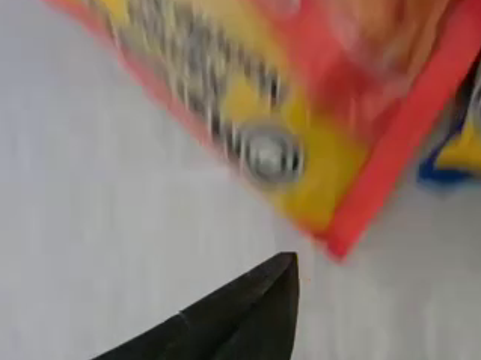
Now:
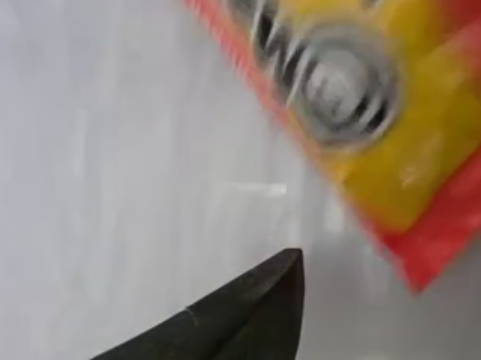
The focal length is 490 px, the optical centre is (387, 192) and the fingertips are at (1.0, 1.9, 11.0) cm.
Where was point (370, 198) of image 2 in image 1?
[300, 212]
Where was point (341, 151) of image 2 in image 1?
[276, 186]
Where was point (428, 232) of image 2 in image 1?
[340, 225]
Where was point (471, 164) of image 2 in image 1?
[356, 181]
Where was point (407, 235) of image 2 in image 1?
[328, 230]
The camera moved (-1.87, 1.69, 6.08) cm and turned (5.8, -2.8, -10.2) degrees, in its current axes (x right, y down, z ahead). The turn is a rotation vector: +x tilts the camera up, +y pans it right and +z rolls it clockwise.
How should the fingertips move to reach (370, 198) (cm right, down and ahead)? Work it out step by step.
Match in image 1: (300, 212)
Lens distortion: small
Without the rotation = (300, 212) rotated by (-5.8, 2.8, 10.2) degrees = (317, 248)
Disparity in x = 317 − 370 = -53 px
Pixels from centre = 317 − 387 = -70 px
Depth = (focal length × move right − pixels from centre × move ahead) ÷ disparity = (490 × (-1.87) − (-70) × 6.08) ÷ (-53) = (-916.3 − (-425.6)) ÷ (-53) = -490.7 ÷ (-53) = 9.3 cm
Right of the camera = (x − centre x) × depth ÷ focal length = (370 − 387) × 9.3 ÷ 490 = -0.3 cm
Down from the camera = (y − centre y) × depth ÷ focal length = (198 − 192) × 9.3 ÷ 490 = 0.1 cm
Offset = (right, down, depth) − fingertips = (-0.3, 0.1, 9.3) − (1.0, 1.9, 11.0) = (-1.3, -1.8, -1.7) cm
Is that point where the fingertips would close? no
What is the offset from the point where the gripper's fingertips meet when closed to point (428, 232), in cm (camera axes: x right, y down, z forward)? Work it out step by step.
Match in image 1: (340, 225)
Lens distortion: small
Without the rotation = (340, 225) rotated by (-5.8, 2.8, 10.2) degrees = (354, 268)
Disparity in x = 354 − 428 = -74 px
Pixels from centre = 354 − 387 = -33 px
Depth = (focal length × move right − pixels from centre × move ahead) ÷ disparity = (490 × (-1.87) − (-33) × 6.08) ÷ (-74) = (-916.3 − (-200.64)) ÷ (-74) = -715.66 ÷ (-74) = 9.7 cm
Right of the camera = (x − centre x) × depth ÷ focal length = (428 − 387) × 9.7 ÷ 490 = 0.8 cm
Down from the camera = (y − centre y) × depth ÷ focal length = (232 − 192) × 9.7 ÷ 490 = 0.8 cm
Offset = (right, down, depth) − fingertips = (0.8, 0.8, 9.7) − (1.0, 1.9, 11.0) = (-0.2, -1.1, -1.3) cm
Is that point where the fingertips would close? maybe
